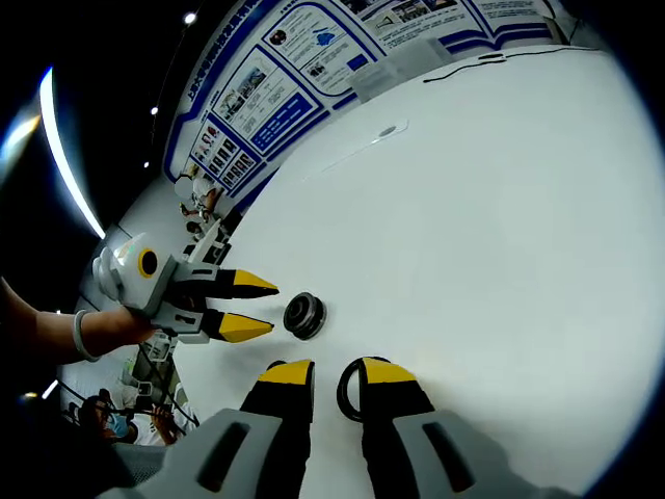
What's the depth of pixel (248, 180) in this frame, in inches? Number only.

119

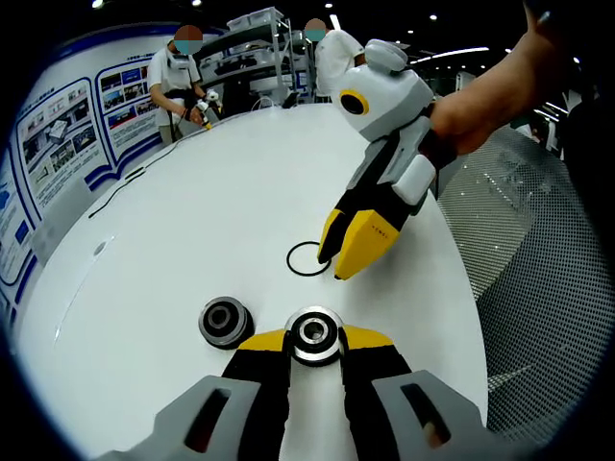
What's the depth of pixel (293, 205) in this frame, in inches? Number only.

11

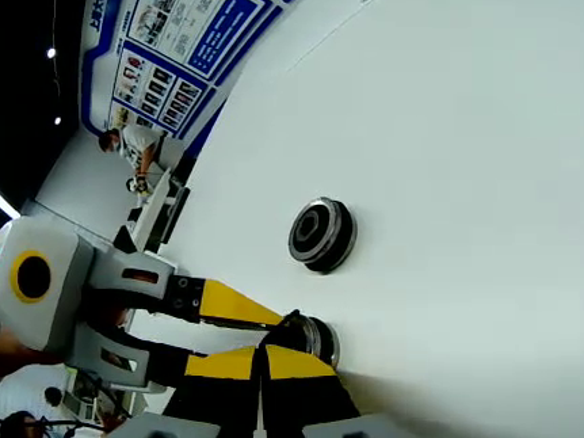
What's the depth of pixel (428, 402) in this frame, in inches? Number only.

3

